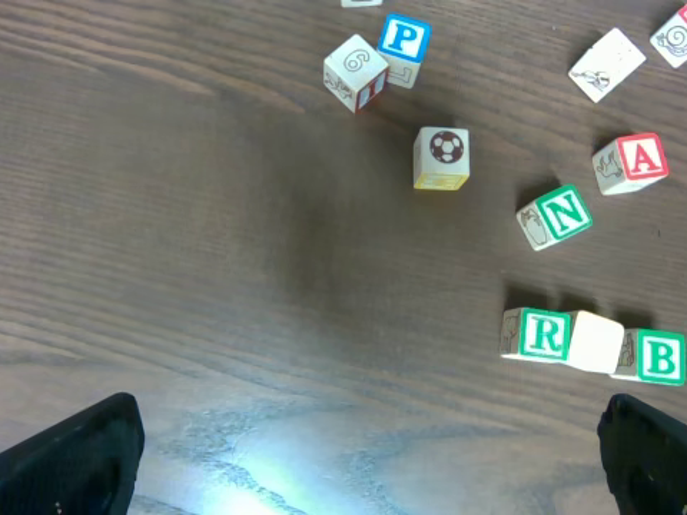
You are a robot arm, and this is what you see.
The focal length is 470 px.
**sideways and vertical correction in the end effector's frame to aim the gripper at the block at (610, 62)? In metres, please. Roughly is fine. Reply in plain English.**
Move the gripper 0.16 meters right and 0.05 meters up.

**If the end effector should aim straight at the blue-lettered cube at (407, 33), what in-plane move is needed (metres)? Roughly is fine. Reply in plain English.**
Roughly 0.03 meters right and 0.07 meters up.

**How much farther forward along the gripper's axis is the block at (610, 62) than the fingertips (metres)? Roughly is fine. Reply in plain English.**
0.26 meters along the approach axis.

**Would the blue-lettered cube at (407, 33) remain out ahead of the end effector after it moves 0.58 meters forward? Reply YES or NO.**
NO.

